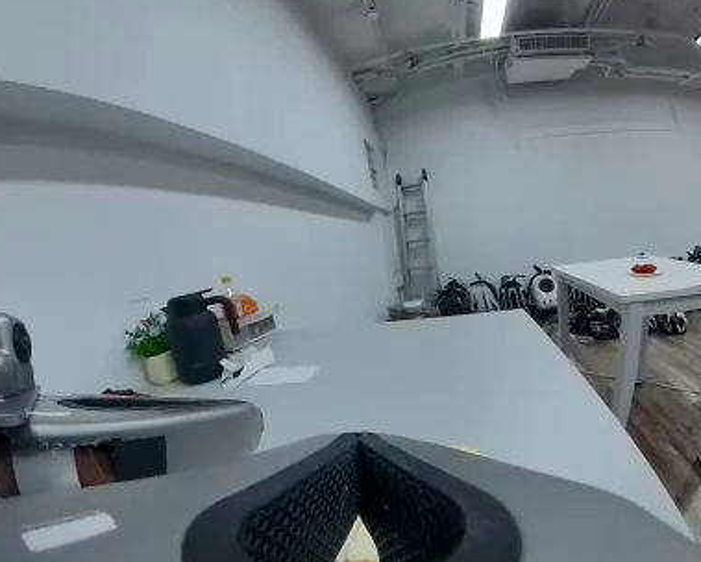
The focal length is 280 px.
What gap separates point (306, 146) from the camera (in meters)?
1.461

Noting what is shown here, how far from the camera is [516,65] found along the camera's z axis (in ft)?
7.547

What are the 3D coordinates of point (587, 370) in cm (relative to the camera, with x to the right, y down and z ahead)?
(153.3, 58.0, 142.6)

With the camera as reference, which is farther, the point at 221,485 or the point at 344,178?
the point at 344,178

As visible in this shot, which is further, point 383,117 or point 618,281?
point 383,117

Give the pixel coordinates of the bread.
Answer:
[356, 557]

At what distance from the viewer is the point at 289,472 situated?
0.076 meters

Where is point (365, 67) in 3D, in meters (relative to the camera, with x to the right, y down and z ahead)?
(0.135, -2.211, 2.491)

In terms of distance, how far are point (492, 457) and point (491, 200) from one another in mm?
3263

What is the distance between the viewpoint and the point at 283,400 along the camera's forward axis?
0.471 meters

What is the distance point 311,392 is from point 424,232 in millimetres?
3030

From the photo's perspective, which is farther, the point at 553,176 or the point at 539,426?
the point at 553,176

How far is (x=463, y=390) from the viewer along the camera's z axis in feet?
1.294

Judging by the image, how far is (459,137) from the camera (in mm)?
2995

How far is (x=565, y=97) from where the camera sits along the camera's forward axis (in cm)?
248.0

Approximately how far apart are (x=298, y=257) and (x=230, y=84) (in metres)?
0.887

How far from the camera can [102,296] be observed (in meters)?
0.572

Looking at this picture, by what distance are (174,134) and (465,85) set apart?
350.6 centimetres
